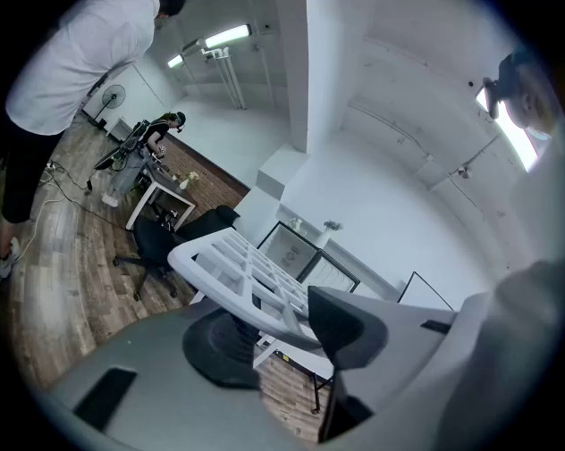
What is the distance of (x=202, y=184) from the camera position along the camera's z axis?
75.91 inches

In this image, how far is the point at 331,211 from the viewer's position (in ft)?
4.734

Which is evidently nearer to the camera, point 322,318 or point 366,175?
point 322,318

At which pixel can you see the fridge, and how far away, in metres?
(295,251), 1.161 metres

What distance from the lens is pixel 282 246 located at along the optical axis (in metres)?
1.203

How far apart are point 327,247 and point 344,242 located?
19.0 cm

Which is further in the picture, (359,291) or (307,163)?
(307,163)

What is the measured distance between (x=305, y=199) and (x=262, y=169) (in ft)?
1.972

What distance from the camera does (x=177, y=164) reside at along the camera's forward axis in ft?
6.935

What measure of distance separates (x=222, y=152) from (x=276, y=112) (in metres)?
1.266

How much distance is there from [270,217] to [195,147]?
2.072 metres

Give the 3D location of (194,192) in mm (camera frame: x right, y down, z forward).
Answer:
(-1409, -527, 1901)

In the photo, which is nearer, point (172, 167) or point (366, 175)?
point (366, 175)

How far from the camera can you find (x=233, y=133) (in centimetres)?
200.8

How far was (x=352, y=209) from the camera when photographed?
1.422 metres

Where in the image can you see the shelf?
(238, 260)

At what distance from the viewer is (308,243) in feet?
3.127

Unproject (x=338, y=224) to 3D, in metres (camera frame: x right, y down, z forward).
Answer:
(0.474, -0.007, 1.098)

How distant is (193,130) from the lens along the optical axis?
2.221 meters
